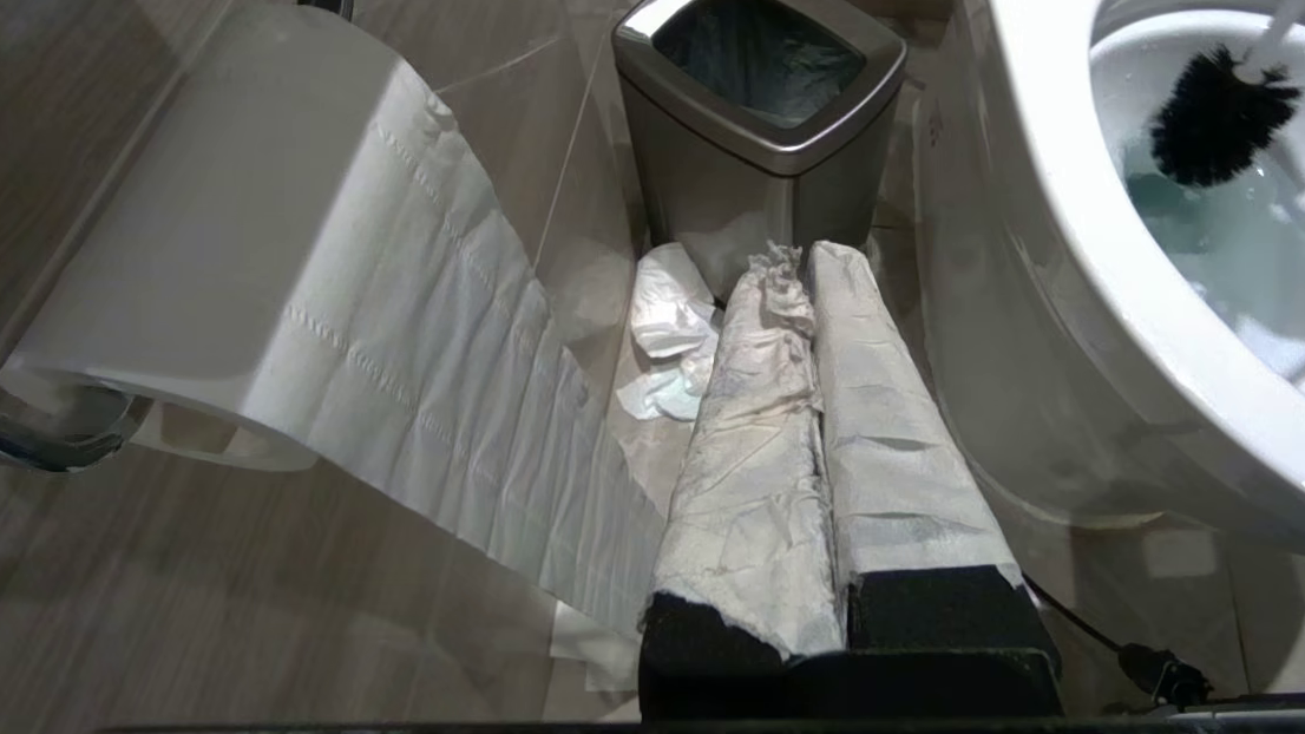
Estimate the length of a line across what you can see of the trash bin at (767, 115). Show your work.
Physical size ≈ 25.7 cm
Edge pixels: (632, 144), (897, 89)
Apparent size = √((897 − 632)² + (144 − 89)²) = 271 px
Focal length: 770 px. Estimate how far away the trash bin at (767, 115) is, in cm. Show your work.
Distance = focal length × physical size ÷ apparent size = 770 × 25.7 ÷ 271 = 73.0 cm
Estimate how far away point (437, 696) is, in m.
0.479
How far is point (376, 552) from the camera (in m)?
0.399
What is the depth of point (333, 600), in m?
0.363
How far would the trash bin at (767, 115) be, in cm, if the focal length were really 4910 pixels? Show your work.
Distance = focal length × physical size ÷ apparent size = 4910 × 25.7 ÷ 271 = 465.6 cm
